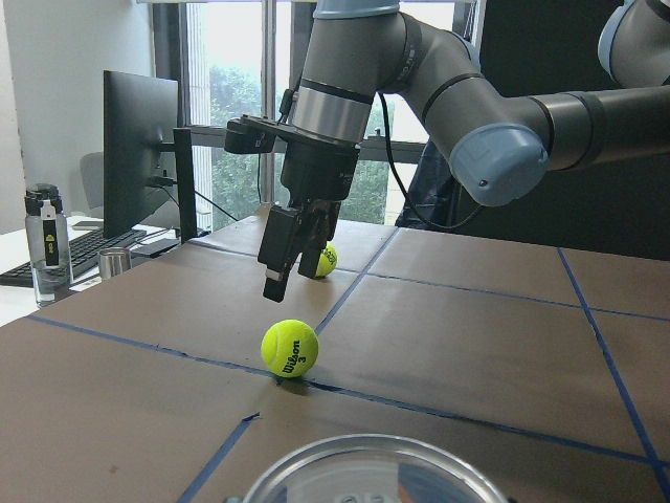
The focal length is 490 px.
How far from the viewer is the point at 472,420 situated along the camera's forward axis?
0.525 m

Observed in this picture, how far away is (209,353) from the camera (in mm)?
630

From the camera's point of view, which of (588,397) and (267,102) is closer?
(588,397)

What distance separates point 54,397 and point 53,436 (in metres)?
0.070

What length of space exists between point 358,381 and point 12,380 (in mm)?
394

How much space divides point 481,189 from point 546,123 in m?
0.101

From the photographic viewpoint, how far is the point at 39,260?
35.86 inches

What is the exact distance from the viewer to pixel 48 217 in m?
0.897

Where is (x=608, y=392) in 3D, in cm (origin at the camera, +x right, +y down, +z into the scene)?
(33.2, 16.8, 59.0)

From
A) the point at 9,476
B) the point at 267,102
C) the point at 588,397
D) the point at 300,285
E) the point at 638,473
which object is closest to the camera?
the point at 9,476

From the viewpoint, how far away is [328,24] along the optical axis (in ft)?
1.386

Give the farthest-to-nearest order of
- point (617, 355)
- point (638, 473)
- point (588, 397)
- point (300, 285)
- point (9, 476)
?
1. point (300, 285)
2. point (617, 355)
3. point (588, 397)
4. point (638, 473)
5. point (9, 476)

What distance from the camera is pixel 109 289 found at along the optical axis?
2.652 feet

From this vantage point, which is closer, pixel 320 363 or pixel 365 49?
pixel 365 49

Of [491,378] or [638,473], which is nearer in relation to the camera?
[638,473]

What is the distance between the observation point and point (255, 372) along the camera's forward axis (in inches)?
23.32

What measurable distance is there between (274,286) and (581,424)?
36.2 centimetres

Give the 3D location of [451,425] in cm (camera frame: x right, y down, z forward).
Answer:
(12.2, 18.1, 51.3)

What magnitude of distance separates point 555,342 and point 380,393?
309mm

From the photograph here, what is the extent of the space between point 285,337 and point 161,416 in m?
0.152

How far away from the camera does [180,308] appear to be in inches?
29.65

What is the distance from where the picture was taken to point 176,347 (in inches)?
25.19

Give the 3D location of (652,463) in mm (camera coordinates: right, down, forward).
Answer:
(309, 204, 471)
